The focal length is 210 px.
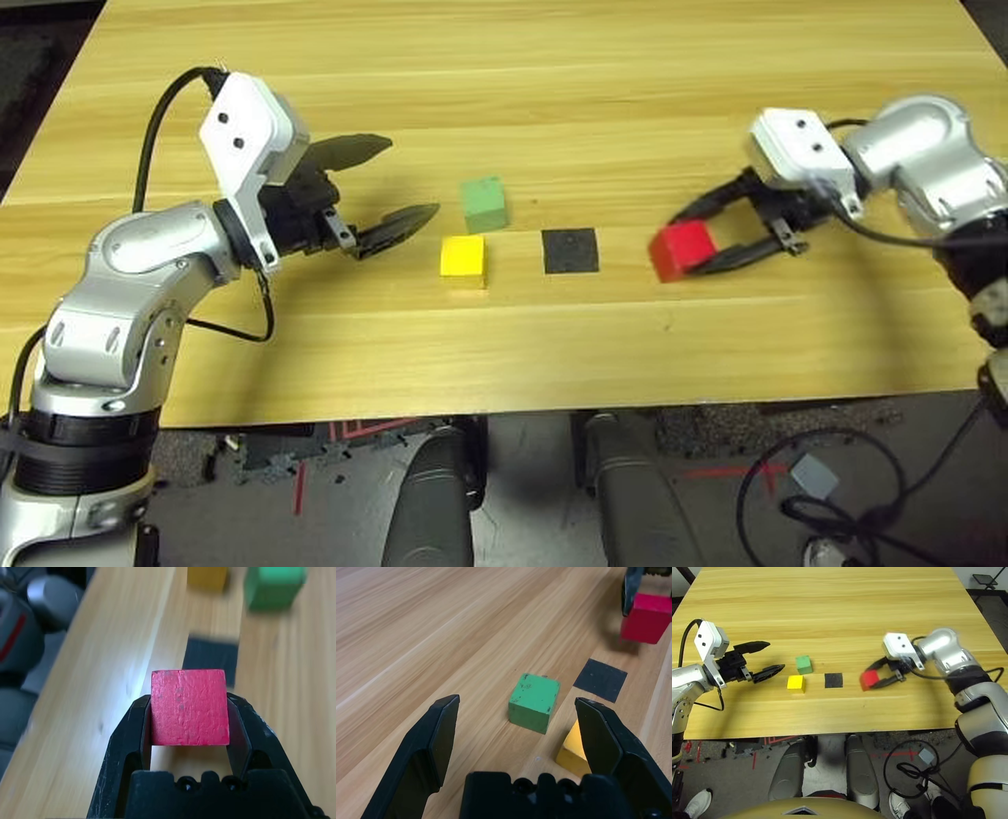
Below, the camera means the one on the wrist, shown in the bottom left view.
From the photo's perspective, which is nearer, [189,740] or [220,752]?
[189,740]

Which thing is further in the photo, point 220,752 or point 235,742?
point 220,752

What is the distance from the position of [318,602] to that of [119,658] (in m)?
0.214

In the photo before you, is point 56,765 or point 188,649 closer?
point 56,765

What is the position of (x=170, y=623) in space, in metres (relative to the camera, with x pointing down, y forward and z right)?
(-0.070, 0.208, 0.005)

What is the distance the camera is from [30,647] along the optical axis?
1.181 ft

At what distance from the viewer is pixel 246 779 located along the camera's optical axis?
6.3 cm

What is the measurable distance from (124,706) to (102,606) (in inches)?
4.53

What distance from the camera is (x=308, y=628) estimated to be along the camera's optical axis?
20.3 cm

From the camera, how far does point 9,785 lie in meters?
0.155

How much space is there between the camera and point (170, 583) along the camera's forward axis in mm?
228

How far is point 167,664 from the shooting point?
192 mm

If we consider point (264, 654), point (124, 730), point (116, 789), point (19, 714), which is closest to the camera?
point (116, 789)

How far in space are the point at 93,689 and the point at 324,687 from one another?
7.99 inches

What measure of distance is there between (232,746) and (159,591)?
0.187 meters

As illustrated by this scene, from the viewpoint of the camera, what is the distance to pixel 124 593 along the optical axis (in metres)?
0.224

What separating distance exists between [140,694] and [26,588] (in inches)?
14.14

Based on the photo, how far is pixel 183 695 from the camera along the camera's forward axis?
0.373 ft

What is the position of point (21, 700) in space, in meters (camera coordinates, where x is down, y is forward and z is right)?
(0.011, 0.327, -0.231)

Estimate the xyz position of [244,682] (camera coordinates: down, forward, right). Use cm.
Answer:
(-0.9, 18.3, 7.0)

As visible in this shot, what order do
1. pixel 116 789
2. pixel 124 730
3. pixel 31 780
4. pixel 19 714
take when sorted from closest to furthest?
1. pixel 116 789
2. pixel 124 730
3. pixel 31 780
4. pixel 19 714

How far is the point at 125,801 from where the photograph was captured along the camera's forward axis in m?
0.068

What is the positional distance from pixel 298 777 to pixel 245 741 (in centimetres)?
10.4
